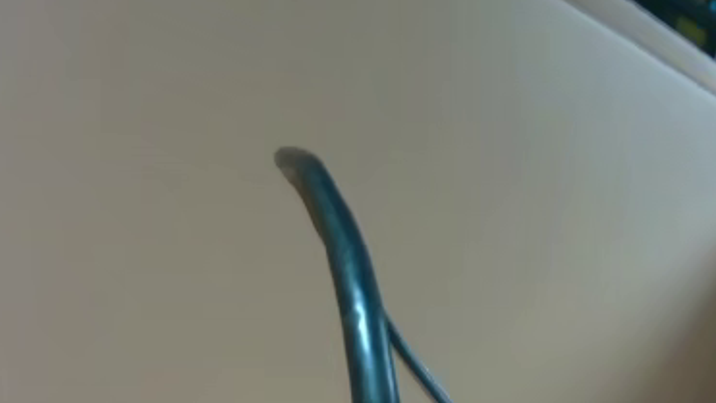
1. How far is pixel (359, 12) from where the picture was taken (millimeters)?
about 482mm
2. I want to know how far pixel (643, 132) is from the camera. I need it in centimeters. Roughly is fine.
about 65cm
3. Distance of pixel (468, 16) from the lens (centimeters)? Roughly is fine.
about 52cm
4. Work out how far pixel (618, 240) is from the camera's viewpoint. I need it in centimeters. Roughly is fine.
about 67cm
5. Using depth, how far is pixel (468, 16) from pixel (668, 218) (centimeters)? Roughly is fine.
about 37cm
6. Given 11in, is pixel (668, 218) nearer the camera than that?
no
